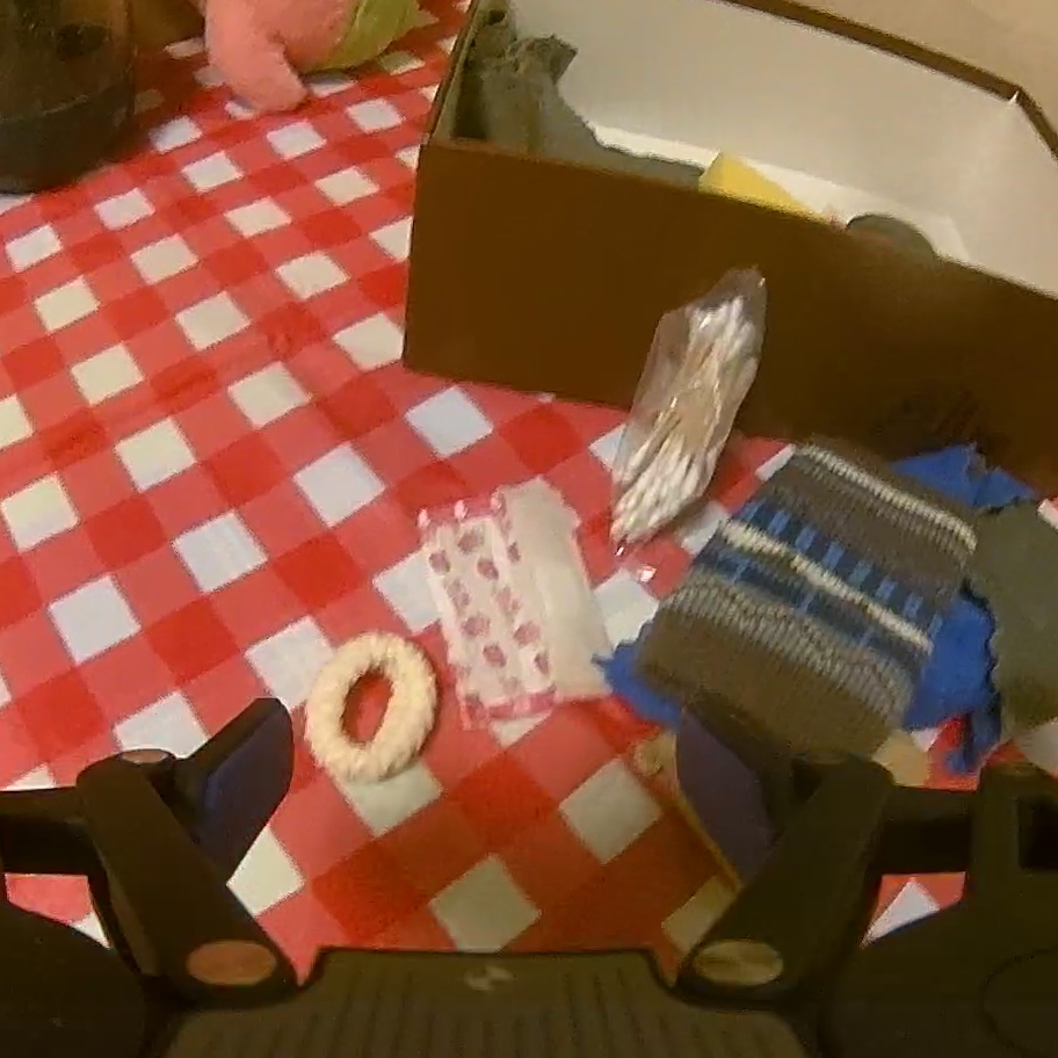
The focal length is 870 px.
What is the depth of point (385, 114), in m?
0.486
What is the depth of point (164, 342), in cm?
36.5
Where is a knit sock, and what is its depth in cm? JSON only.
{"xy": [812, 602], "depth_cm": 28.5}
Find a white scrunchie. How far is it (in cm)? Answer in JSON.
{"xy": [386, 656], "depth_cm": 28.6}
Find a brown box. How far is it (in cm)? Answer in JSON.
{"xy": [1024, 341], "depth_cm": 30.1}
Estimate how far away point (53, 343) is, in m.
0.358
